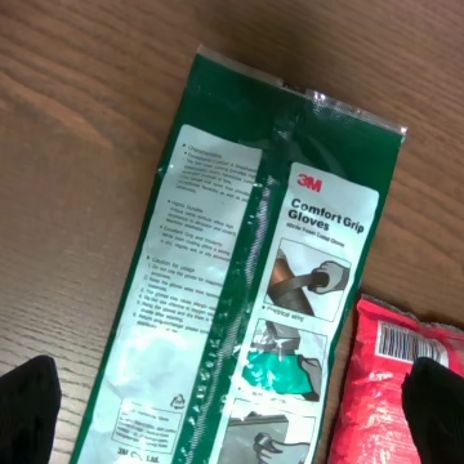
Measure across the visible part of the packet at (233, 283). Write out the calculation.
Actual size ≈ 13.1 cm
Endpoints: (135, 254), (345, 317)
Apparent size = √((345 − 135)² + (317 − 254)²) = 219 px
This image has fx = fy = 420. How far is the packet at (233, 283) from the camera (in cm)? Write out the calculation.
Depth = focal length × actual size / apparent size = 420 × 13.1 / 219 = 25.1 cm
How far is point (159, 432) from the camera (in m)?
0.229
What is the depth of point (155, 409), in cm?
23.0
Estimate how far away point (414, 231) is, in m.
0.278
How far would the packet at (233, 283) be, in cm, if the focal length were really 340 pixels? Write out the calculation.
Depth = focal length × actual size / apparent size = 340 × 13.1 / 219 = 20.3 cm
